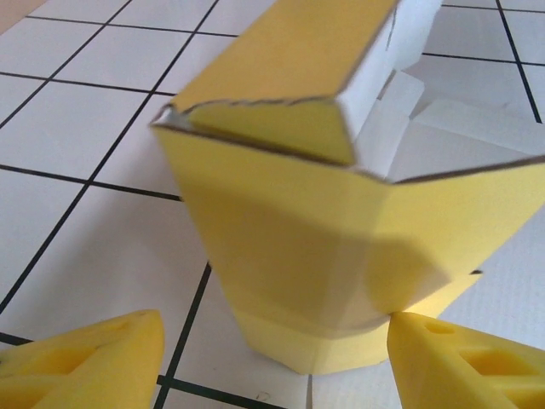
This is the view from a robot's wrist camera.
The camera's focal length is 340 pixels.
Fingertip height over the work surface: 73 millimeters
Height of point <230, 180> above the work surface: 126 millimeters
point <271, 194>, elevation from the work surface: 124 millimeters
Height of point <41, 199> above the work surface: 0 millimeters
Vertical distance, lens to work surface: 170 millimeters
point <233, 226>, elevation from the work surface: 111 millimeters
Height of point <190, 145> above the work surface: 132 millimeters
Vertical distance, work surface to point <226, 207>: 117 millimeters
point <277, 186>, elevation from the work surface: 127 millimeters
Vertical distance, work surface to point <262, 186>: 126 millimeters
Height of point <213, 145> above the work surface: 133 millimeters
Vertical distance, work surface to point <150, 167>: 0 millimeters
